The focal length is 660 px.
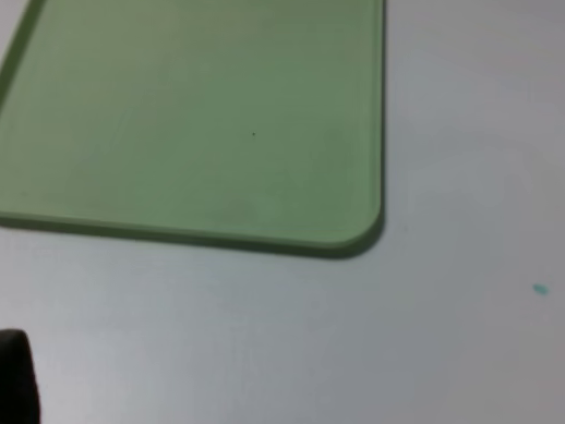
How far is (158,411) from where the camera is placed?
0.345 meters

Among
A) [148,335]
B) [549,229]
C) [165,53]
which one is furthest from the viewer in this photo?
[165,53]

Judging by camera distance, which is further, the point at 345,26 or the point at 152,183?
the point at 345,26

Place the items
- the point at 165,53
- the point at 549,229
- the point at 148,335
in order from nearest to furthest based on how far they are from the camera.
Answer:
the point at 148,335 < the point at 549,229 < the point at 165,53

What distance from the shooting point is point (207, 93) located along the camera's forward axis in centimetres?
45.7

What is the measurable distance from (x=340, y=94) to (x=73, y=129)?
182mm

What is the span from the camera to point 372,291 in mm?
385

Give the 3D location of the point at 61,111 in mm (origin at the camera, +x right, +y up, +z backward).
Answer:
(-148, 67, -444)

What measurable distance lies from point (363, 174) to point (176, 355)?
16.3 cm

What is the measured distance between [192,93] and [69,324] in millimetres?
178

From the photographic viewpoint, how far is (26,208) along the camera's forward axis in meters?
0.404

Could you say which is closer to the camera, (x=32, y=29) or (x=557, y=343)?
(x=557, y=343)

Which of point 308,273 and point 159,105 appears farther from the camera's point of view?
point 159,105

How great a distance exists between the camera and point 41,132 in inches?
17.11

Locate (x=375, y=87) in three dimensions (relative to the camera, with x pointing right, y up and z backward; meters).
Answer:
(0.065, 0.087, -0.464)

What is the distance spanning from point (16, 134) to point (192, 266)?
5.97 inches

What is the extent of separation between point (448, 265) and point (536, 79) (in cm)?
17.3

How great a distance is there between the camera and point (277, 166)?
426 millimetres

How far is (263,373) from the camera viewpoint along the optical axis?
358 mm

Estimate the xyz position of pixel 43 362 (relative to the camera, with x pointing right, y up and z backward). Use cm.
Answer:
(-12.8, -8.1, -35.7)

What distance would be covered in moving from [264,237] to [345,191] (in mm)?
62

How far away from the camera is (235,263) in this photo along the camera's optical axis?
0.392 metres

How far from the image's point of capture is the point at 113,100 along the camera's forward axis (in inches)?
17.73
